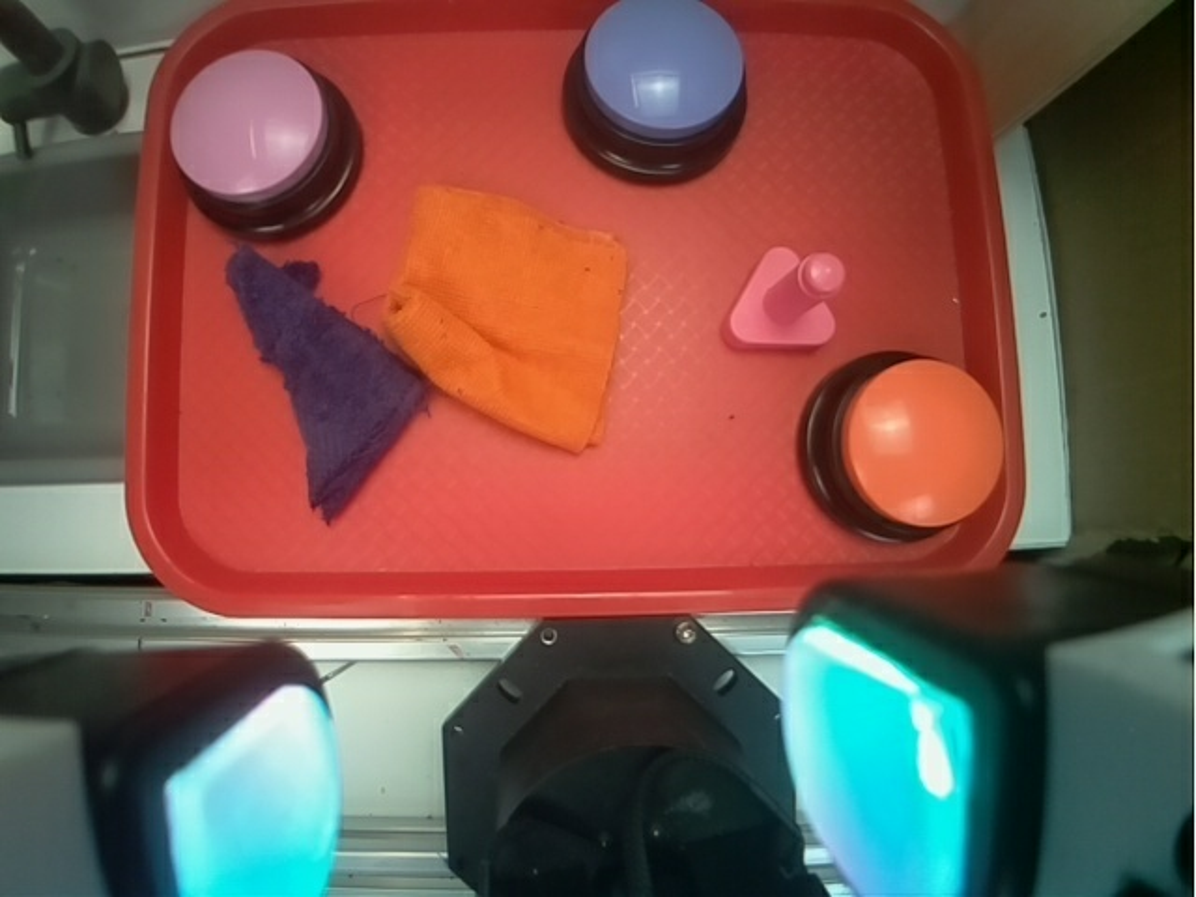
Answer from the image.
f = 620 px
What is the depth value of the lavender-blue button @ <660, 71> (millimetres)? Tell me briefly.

The depth of the lavender-blue button @ <660, 71> is 263 millimetres.

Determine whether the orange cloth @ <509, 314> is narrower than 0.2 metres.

yes

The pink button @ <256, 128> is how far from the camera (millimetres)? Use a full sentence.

The pink button @ <256, 128> appears at a camera distance of 261 millimetres.

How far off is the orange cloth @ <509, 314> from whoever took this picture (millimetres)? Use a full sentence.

In camera coordinates, the orange cloth @ <509, 314> has a depth of 272 millimetres.

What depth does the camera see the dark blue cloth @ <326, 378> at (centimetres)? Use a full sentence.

Measured from the camera, the dark blue cloth @ <326, 378> is 28.1 centimetres away.

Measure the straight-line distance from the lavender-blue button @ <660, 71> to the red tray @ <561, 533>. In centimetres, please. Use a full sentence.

The vector from the lavender-blue button @ <660, 71> to the red tray @ <561, 533> has a length of 21.0 centimetres.

